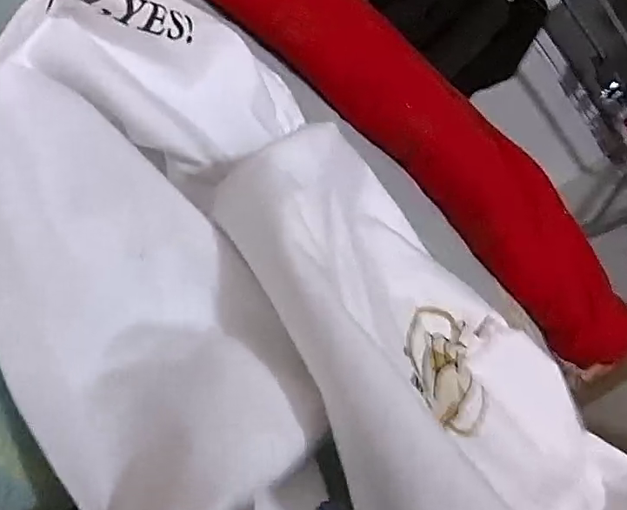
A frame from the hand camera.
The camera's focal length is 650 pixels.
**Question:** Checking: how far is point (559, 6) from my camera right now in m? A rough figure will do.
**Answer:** 2.3

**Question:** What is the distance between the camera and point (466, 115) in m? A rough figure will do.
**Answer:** 0.8

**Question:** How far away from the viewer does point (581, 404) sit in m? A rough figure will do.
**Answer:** 1.9

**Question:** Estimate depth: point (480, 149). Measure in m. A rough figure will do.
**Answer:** 0.8

